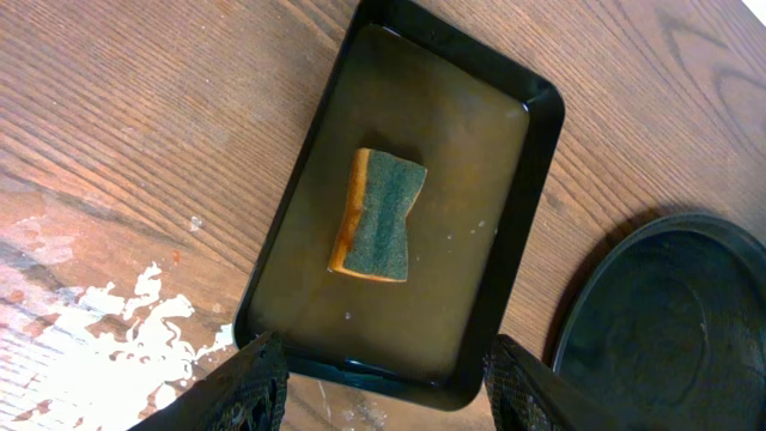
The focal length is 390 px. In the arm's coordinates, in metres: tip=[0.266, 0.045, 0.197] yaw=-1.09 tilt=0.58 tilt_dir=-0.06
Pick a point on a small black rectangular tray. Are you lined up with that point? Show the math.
Small black rectangular tray: at (443, 35)
Where the gripper would land: (294, 269)
Gap right in the picture ≈ 0.104 m
Gap up in the picture ≈ 0.180 m
Picture right, in the arm's axes = (cos(yaw), sin(yaw)) = (cos(-1.09), sin(-1.09)) = (0.462, -0.887)
Picture up, in the arm's axes = (-sin(yaw), cos(yaw)) = (0.887, 0.462)
Move = gap right × picture right + gap up × picture up = 0.104 × (0.462, -0.887) + 0.180 × (0.887, 0.462) = (0.208, -0.009) m
New position = tip + move = (0.266, 0.045) + (0.208, -0.009) = (0.474, 0.036) m
Distance to move = √(0.208² + (-0.009)²) = 0.208 m
Lined up (within 0.02 m)? 0.208 ≥ 0.02, so no
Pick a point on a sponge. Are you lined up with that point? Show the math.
Sponge: at (387, 178)
Where the gripper would land: (294, 269)
Gap right in the picture ≈ 0.060 m
Gap up in the picture ≈ 0.067 m
Picture right, in the arm's axes = (cos(yaw), sin(yaw)) = (cos(-1.09), sin(-1.09)) = (0.462, -0.887)
Picture up, in the arm's axes = (-sin(yaw), cos(yaw)) = (0.887, 0.462)
Move = gap right × picture right + gap up × picture up = 0.060 × (0.462, -0.887) + 0.067 × (0.887, 0.462) = (0.087, -0.022) m
New position = tip + move = (0.266, 0.045) + (0.087, -0.022) = (0.353, 0.023) m
Distance to move = √(0.087² + (-0.022)²) = 0.090 m
Lined up (within 0.02 m)? 0.090 ≥ 0.02, so no
